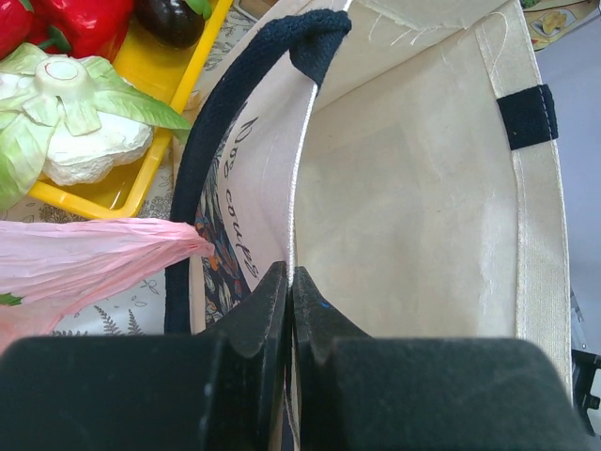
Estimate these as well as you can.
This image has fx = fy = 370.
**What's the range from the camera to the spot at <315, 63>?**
Maybe 0.126 meters.

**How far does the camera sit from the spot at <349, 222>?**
Somewhere near 0.357 meters.

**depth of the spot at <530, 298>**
Depth: 0.232 meters.

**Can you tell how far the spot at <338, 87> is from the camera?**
0.306 meters, roughly.

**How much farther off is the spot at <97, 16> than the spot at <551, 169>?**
Roughly 0.061 meters.

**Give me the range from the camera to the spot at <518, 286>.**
I'd say 0.238 meters.

